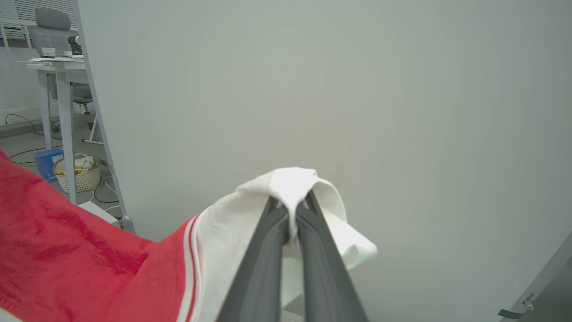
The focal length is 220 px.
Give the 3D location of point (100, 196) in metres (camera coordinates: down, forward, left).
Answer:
(0.221, 1.304, 1.130)

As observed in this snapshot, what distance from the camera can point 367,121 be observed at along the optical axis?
1.291 ft

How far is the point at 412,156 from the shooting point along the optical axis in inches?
15.26

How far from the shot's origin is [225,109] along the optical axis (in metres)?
0.490

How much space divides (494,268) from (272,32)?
0.612m

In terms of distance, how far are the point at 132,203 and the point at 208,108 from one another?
540 mm

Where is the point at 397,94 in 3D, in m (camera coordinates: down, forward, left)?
(-0.110, 0.361, -0.186)

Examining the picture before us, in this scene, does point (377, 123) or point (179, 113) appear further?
point (179, 113)

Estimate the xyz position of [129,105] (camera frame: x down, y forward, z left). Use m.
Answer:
(-0.153, 0.598, 0.432)

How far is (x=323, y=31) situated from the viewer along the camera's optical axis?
366 millimetres

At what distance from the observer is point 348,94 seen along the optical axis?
0.388 metres

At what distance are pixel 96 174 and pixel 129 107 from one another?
3.742 feet

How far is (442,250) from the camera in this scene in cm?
42.8

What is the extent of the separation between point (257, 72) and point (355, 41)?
0.188 m

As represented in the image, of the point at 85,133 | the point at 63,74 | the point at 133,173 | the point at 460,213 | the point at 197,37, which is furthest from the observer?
the point at 85,133

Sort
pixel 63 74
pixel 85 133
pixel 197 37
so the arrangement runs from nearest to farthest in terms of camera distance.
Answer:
pixel 197 37, pixel 63 74, pixel 85 133

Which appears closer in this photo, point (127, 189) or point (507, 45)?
point (507, 45)

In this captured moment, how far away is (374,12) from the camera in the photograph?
0.332 metres

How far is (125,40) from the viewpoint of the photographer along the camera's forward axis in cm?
51.9

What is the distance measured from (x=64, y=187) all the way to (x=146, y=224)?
41.29 inches

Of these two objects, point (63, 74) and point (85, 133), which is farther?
point (85, 133)

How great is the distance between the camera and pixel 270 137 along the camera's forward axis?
0.475 meters

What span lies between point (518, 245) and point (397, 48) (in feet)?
1.356
